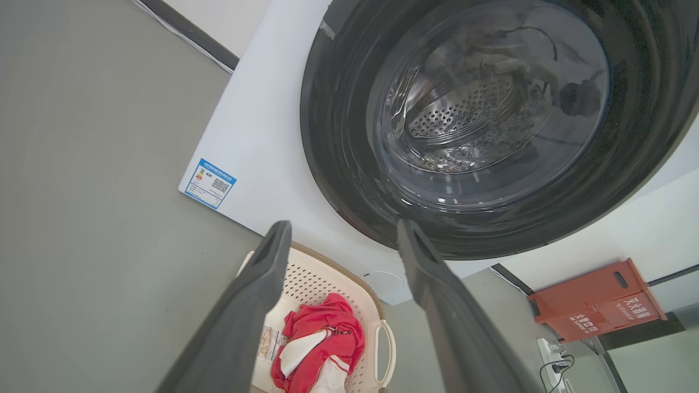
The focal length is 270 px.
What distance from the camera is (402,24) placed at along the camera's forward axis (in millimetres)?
320

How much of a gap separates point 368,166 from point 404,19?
211mm

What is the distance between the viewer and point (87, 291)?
0.403 m

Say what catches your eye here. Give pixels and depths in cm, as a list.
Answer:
- power strip (551,349): 159.1 cm
- red crate (598,300): 151.8 cm
- basket (321,278): 57.0 cm

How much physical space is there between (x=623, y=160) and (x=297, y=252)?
0.537 meters

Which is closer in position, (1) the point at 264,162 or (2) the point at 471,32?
(2) the point at 471,32

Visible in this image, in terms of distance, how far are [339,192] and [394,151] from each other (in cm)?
11.8

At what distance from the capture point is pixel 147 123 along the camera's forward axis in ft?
2.184

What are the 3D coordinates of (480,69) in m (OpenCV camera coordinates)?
(0.187, -0.194, 0.371)

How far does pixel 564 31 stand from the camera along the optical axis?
292 mm

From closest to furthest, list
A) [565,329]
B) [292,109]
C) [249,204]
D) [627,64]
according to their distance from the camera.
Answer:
[627,64]
[292,109]
[249,204]
[565,329]

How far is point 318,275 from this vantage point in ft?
1.850

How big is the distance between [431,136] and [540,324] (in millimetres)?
1914

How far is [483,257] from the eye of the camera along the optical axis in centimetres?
52.2

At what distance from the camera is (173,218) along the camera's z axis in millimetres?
569

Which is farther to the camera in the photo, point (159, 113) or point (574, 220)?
point (159, 113)

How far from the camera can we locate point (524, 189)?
1.528ft

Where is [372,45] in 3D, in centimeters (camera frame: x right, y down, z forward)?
(3.1, -20.6, 33.8)
